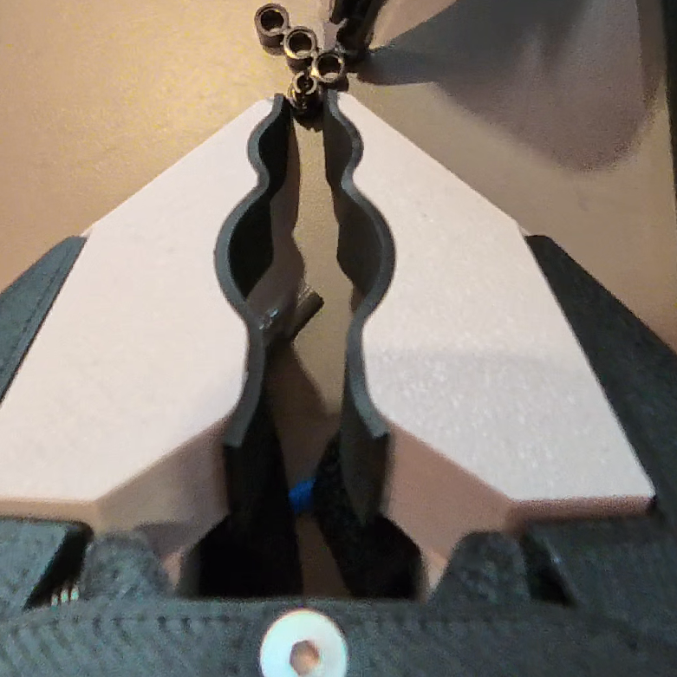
1. State how much farther from the camera the surface at (601, 226) is than the surface at (503, 521). No need to be exact. Spell it out.
Eight centimetres.
2. How far from the camera would you say the surface at (602, 376) is? No need to be exact. Spell it out.
Eight centimetres.
3. distance camera the surface at (146, 195)
No need to be exact. Spell it out.
Ten centimetres.
4. Camera-to-surface at (176, 176) range? No need to be exact. Spell it out.
Ten centimetres.
5. In the actual world, the surface at (503, 521) is how far from the surface at (96, 147)? No need to be exact. Spell it out.
Twelve centimetres.
6. How far does the camera sit from the surface at (61, 81)? No need to be exact. Spell it out.
Fourteen centimetres.
7. what is distance of the surface at (96, 147) to the camera
No need to be exact. Spell it out.
Fifteen centimetres.
